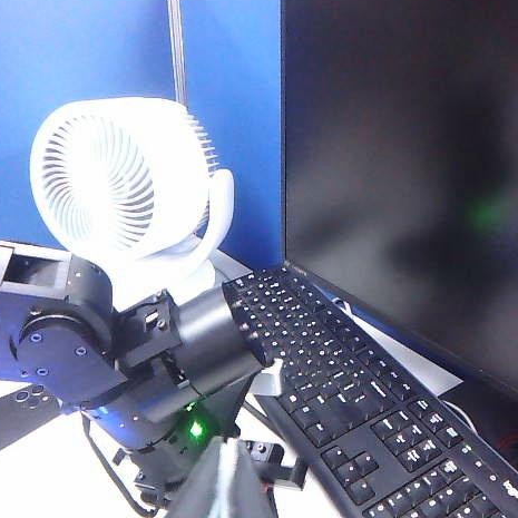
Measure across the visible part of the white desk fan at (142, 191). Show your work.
Real size ≈ 22.4 cm
Opposite edges: (61, 243), (212, 148)
Apparent size = sqrt((212 - 61)^2 + (243 - 148)^2) = 178 px
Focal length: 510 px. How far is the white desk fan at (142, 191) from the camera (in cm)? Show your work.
Depth = focal length * real size / apparent size = 510 * 22.4 / 178 = 64.2 cm
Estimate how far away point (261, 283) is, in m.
0.702
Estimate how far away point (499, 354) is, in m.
0.385
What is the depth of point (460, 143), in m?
0.343
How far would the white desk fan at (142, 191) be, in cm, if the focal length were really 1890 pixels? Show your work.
Depth = focal length * real size / apparent size = 1890 * 22.4 / 178 = 237.8 cm
